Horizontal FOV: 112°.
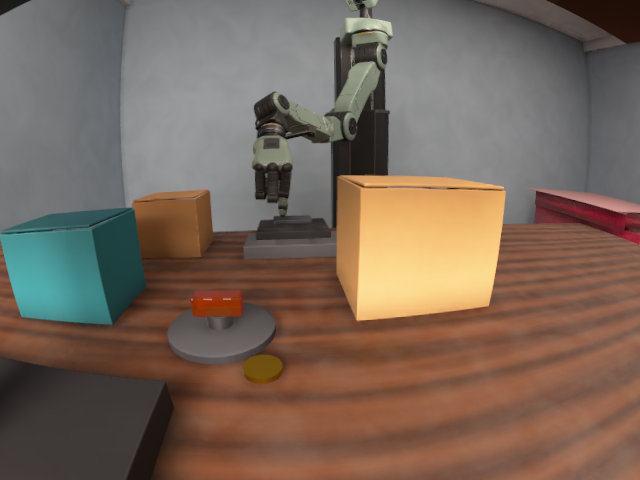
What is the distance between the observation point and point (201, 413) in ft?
0.711

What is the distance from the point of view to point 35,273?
30.0 centimetres

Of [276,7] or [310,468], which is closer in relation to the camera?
[310,468]

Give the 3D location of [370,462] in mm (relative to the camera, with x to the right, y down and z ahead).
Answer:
(33, 145, 177)

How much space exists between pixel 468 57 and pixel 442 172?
1.443m

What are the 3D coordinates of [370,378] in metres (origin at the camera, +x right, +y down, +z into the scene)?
(0.044, 0.120, 0.264)

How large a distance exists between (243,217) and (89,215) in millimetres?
3054

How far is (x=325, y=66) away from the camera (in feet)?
9.917

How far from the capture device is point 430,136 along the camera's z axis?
3.332 metres

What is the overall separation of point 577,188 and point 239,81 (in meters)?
4.750

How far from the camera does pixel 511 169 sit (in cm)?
353.7

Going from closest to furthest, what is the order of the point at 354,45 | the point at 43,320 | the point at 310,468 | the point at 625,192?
the point at 310,468
the point at 43,320
the point at 354,45
the point at 625,192

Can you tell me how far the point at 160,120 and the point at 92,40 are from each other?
1.146 meters

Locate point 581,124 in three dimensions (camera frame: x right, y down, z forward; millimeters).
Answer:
(3805, -1680, 3469)

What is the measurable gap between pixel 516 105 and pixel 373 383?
4287 mm

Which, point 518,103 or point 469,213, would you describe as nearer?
point 469,213

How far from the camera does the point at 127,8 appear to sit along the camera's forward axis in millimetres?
2548

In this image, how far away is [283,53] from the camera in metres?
2.940

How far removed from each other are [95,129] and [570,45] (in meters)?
6.029

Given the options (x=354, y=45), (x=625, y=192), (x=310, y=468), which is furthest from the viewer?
(x=625, y=192)

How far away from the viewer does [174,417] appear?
0.209 m

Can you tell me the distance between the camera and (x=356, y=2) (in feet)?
3.580

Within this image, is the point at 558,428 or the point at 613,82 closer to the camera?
the point at 558,428
